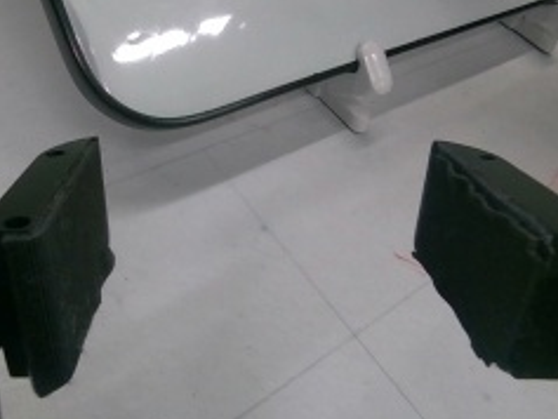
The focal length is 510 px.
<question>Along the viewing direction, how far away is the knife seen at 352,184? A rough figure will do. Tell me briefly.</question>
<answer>I can't find the knife in this picture.</answer>
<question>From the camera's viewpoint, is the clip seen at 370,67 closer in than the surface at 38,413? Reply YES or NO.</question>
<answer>NO</answer>
